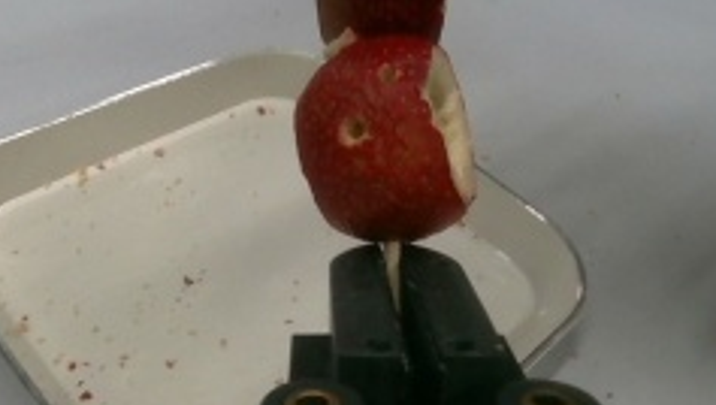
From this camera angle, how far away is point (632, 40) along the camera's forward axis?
0.357m

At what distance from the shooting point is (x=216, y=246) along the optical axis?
7.78 inches

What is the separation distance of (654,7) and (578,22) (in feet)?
0.201

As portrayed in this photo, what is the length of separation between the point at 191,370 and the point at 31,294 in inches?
1.98

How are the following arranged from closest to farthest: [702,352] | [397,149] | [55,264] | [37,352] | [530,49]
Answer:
[397,149] → [37,352] → [55,264] → [702,352] → [530,49]

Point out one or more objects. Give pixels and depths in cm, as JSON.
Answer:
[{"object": "thin wooden skewer", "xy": [391, 258], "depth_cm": 8.9}]

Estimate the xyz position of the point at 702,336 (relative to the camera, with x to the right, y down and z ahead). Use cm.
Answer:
(11.1, 4.4, 21.4)

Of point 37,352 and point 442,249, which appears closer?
point 37,352

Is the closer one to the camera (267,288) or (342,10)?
(342,10)

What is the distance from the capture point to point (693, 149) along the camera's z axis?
0.959ft

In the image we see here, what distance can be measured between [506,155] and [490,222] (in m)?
0.052

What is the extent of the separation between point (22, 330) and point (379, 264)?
12.1 centimetres

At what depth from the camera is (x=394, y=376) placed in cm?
7.2

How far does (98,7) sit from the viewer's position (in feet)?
0.936

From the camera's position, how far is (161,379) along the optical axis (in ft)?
0.531

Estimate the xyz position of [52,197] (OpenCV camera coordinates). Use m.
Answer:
(-0.095, -0.001, 0.200)

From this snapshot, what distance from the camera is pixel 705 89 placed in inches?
13.14

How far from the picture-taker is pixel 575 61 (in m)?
0.329
